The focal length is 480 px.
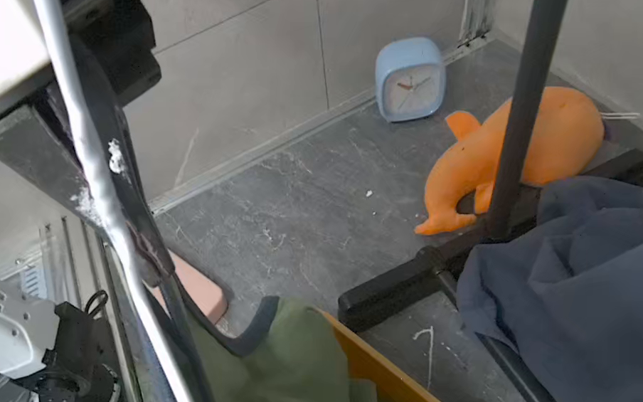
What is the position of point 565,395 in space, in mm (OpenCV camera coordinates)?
(208, 160, 446)

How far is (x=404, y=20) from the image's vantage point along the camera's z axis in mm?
828

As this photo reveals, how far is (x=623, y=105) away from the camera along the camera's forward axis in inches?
28.55

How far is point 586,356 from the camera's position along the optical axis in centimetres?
35.4

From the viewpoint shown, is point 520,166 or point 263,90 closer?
point 520,166

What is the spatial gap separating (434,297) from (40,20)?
0.531 m

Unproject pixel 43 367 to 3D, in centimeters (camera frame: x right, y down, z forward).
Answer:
(-25.9, 14.4, 39.8)

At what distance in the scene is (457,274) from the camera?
0.565 meters

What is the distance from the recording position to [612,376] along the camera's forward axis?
33.5cm

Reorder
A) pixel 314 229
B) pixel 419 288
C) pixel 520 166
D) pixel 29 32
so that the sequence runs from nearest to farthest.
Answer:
pixel 29 32, pixel 520 166, pixel 419 288, pixel 314 229

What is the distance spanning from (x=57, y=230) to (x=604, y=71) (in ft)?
2.682

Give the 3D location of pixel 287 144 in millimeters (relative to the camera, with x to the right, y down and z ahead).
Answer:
(-61, -81, 759)

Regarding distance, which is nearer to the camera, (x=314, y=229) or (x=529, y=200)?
(x=529, y=200)

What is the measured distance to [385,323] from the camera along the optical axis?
0.556 m

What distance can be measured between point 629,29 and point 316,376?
0.582m

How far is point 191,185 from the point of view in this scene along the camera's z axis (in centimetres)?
75.8

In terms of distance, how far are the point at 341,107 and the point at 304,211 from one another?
225 mm

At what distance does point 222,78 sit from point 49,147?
1.926 feet

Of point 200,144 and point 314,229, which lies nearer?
point 314,229

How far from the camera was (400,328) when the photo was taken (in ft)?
1.803

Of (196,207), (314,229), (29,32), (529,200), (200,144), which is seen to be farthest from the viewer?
(200,144)

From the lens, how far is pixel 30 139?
0.153 metres

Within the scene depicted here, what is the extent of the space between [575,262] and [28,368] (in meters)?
0.503
